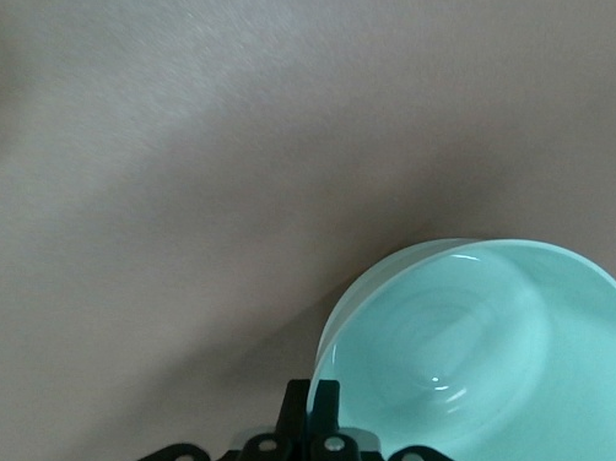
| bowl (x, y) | (498, 370) |
